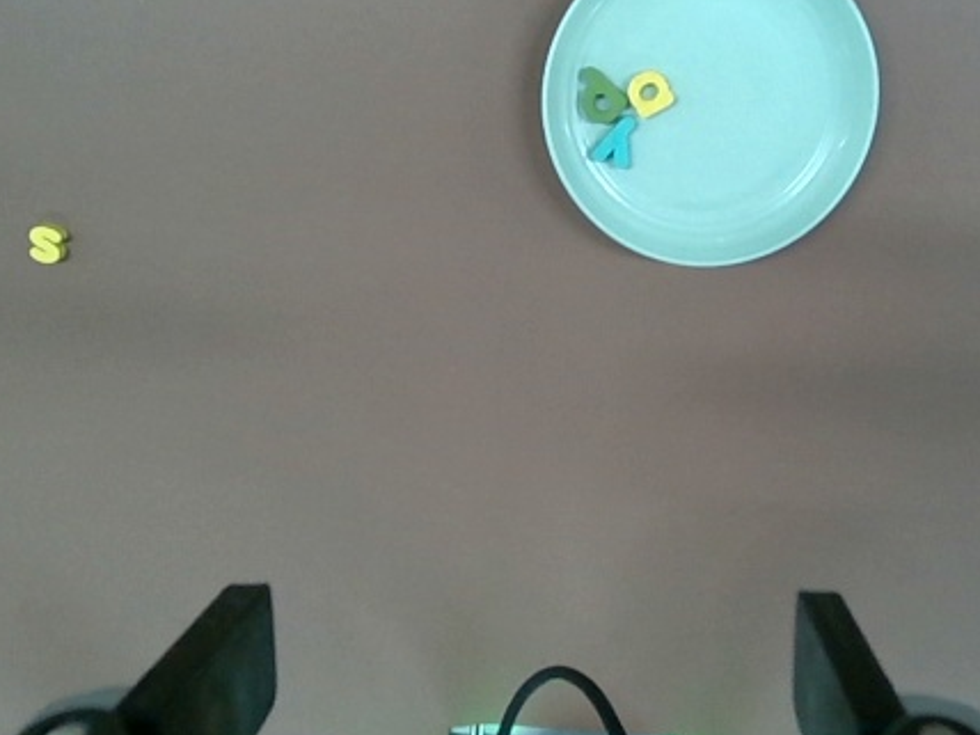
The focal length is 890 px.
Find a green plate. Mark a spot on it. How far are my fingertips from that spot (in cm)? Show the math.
Where the fingertips would meet: pixel (542, 610), depth ~ 16.4 cm
Green plate: pixel (779, 172), depth ~ 55.6 cm
Forward = object depth - fingertip depth = 55.6 - 16.4 = 39.2 cm
Right of the fingertips ~ 12.3 cm
Down from the fingertips ~ -13.2 cm
Total distance = sqrt(forward**2 + right**2 + down**2) = sqrt(39.2**2 + 12.3**2 + (-13.2)**2) = 43.2 cm
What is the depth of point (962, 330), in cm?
59.6
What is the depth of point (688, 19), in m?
0.53
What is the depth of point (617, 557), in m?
0.65
